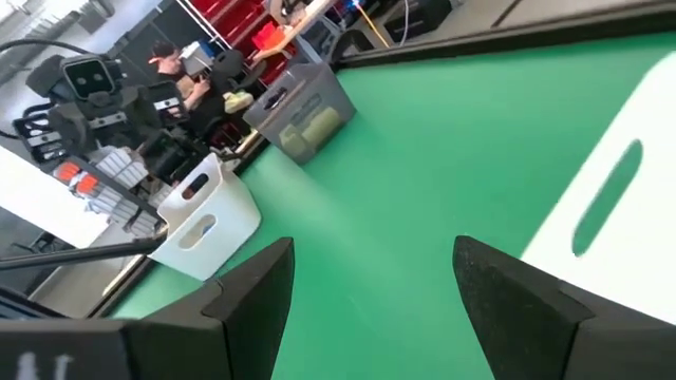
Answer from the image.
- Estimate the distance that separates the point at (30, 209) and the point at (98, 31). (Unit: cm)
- approx. 195 centimeters
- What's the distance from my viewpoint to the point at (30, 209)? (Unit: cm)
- approx. 346 centimeters
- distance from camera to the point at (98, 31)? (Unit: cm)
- approx. 325 centimeters
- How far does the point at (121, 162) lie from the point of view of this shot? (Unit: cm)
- approx. 227 centimeters
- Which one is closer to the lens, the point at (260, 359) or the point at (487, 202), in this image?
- the point at (260, 359)
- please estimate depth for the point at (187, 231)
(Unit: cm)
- approx. 41 centimeters
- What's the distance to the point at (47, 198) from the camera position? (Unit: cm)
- approx. 350 centimeters
